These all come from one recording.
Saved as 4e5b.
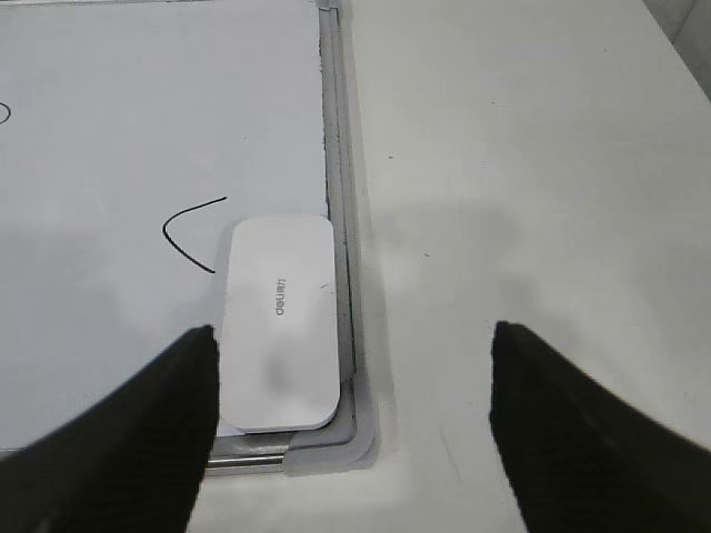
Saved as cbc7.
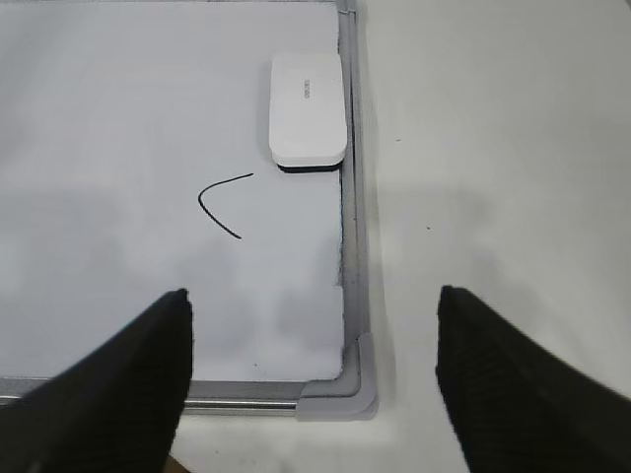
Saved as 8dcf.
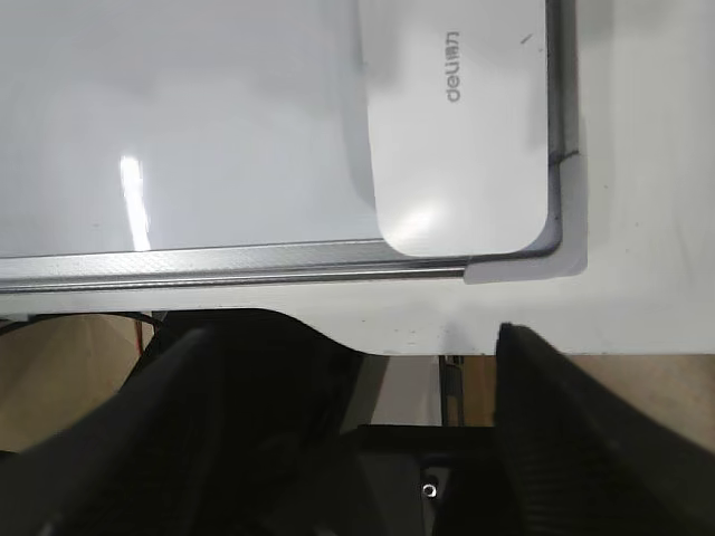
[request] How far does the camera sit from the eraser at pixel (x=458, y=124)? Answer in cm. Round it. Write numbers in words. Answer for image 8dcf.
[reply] Nineteen centimetres.
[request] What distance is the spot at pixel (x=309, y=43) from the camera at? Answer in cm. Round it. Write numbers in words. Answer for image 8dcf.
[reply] Twenty-two centimetres.
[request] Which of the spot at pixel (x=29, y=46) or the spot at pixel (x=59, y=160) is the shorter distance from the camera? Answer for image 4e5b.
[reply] The spot at pixel (x=59, y=160).
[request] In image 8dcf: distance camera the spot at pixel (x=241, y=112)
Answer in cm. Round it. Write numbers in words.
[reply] Twenty-three centimetres.
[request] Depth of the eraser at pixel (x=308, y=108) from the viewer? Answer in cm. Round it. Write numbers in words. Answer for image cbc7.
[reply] Thirty-nine centimetres.
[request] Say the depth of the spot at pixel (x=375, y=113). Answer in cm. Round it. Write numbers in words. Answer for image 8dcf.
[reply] Nineteen centimetres.
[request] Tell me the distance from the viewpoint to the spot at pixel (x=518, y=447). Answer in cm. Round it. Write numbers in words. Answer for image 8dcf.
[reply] Eleven centimetres.
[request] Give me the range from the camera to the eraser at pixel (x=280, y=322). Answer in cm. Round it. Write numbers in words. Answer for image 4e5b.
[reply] Twenty-nine centimetres.
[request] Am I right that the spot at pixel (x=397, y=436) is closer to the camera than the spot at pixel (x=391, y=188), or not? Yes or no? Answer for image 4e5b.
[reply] Yes.
